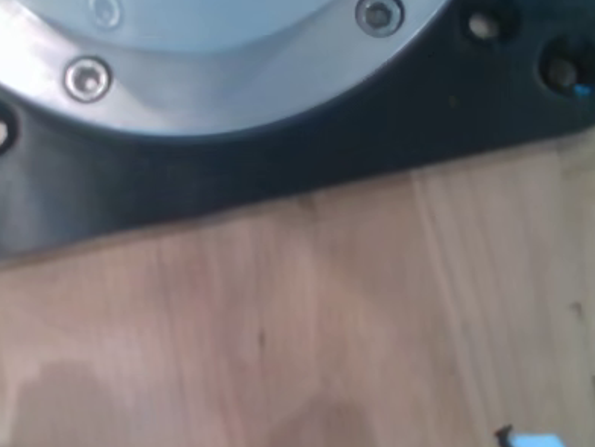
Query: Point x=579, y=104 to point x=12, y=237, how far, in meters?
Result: about 0.106 meters
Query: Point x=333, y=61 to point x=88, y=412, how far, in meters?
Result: about 0.078 meters
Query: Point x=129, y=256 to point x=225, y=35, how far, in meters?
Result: about 0.059 meters
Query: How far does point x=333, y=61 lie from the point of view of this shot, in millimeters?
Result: about 158 millimeters
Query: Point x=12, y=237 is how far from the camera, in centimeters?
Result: about 16.8 centimeters
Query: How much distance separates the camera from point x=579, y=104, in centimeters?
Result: about 17.0 centimeters
